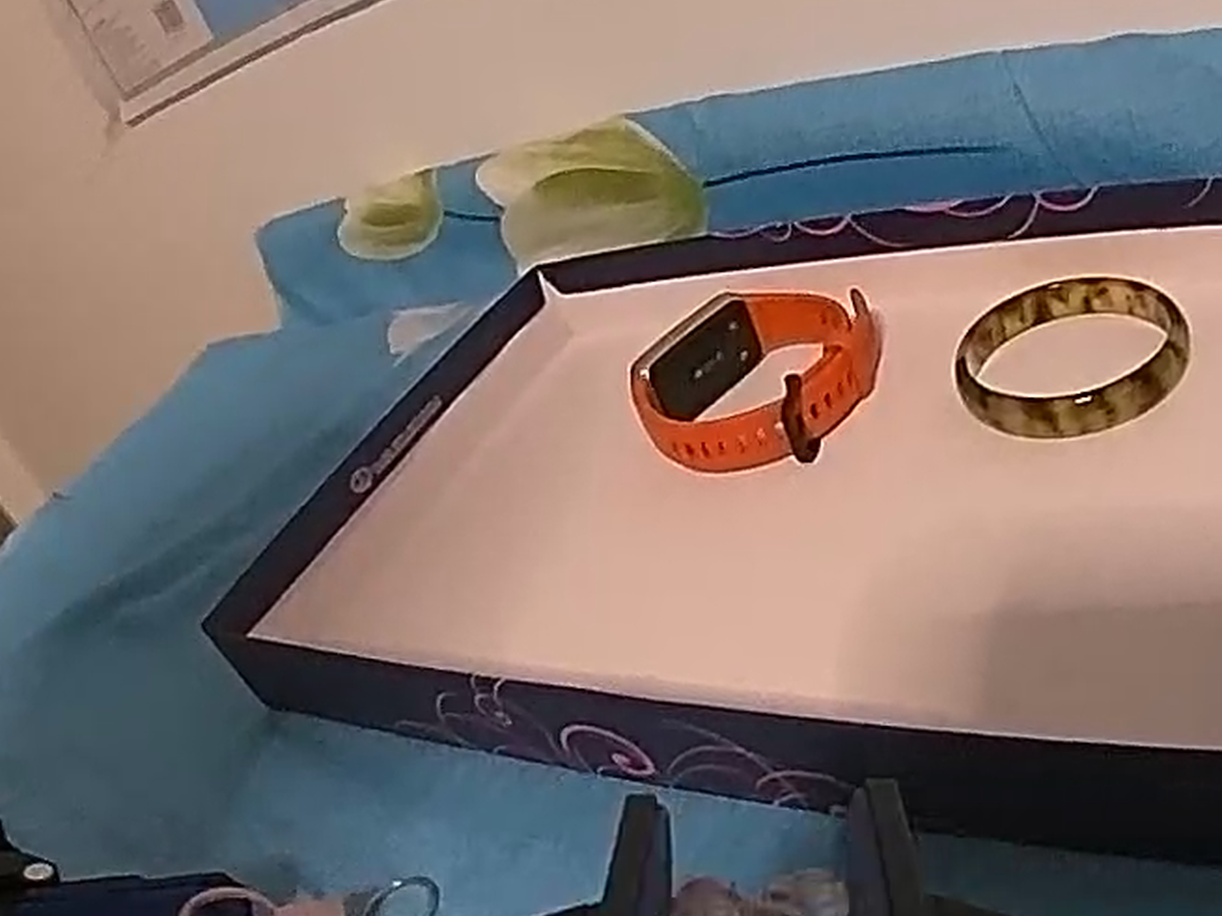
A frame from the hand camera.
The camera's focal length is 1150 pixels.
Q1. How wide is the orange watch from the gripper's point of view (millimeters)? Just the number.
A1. 69

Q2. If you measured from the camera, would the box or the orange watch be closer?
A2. box

